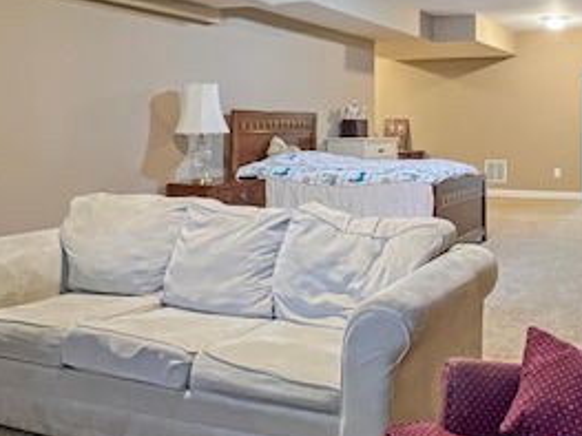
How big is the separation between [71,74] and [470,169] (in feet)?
11.2

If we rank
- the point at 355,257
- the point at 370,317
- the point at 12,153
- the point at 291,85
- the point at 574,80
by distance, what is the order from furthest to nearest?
the point at 574,80
the point at 291,85
the point at 12,153
the point at 355,257
the point at 370,317

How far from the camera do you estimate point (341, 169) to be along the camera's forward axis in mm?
5890

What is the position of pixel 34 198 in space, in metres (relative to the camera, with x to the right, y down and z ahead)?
(-1.58, -0.16, 4.85)

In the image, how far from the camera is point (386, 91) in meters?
10.7

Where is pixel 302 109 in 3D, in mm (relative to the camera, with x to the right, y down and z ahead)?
(153, -1185, 7414)

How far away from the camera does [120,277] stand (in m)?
3.20

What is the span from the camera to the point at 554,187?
953 centimetres

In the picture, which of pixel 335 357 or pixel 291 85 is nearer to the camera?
pixel 335 357

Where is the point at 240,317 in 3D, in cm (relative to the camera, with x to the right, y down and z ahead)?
(-17, 38, 281)

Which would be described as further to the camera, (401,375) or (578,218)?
(578,218)

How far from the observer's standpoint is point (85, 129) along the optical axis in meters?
5.10

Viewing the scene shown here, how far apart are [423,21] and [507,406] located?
7.20 meters

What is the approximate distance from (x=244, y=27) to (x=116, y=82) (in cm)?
165

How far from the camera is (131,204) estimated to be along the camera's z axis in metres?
3.38

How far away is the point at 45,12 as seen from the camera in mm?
4768

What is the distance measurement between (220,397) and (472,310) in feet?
2.99

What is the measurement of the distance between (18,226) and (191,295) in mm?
2239

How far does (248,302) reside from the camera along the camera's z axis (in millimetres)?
2819

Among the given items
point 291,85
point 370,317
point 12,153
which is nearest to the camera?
point 370,317

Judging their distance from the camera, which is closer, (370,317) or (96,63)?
(370,317)

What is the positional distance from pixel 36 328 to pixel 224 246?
71 cm

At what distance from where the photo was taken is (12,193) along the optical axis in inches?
186
